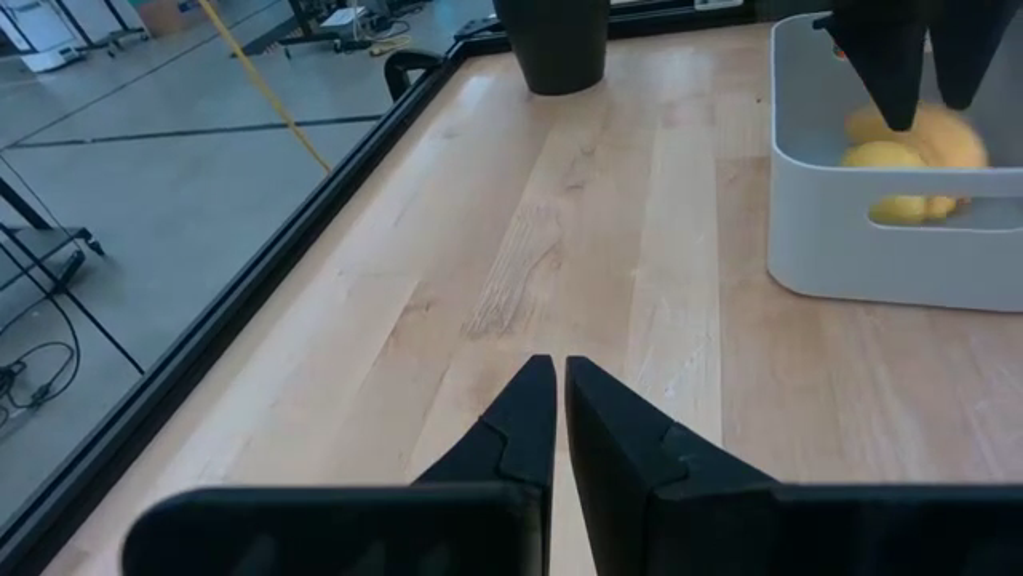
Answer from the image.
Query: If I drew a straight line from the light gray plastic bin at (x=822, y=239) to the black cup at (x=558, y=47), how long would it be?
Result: 13.4 inches
